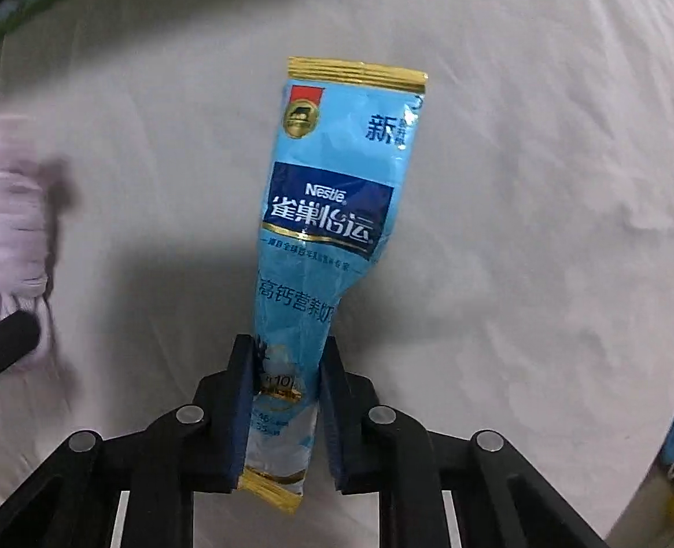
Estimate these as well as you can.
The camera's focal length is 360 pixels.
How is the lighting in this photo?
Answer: Rather dim, with soft shadows.
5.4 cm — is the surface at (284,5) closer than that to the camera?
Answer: No
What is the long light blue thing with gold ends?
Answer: It is a Nestlé sachet of high-calcium milk powder.
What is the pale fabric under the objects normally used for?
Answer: It is normally used to cover a surface such as a table.
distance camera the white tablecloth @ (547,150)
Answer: ~10.9 cm
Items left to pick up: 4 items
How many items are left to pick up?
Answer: There are 4 items left to pick up.
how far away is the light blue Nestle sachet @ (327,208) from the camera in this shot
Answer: ~8.2 cm
